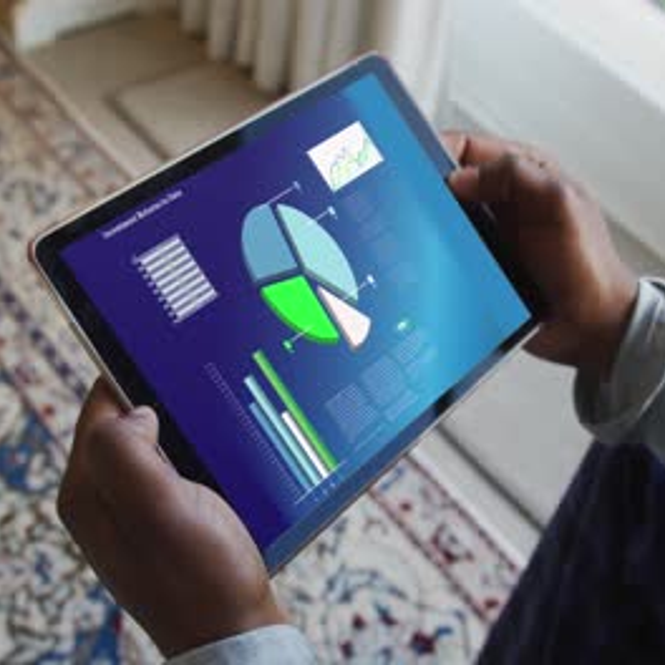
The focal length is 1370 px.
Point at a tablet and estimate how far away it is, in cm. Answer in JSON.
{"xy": [293, 298], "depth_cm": 72.1}
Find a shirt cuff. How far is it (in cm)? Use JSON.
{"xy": [633, 366], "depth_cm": 75.5}
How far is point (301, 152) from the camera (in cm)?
73.3
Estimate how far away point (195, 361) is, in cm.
68.3
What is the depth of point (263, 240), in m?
0.717
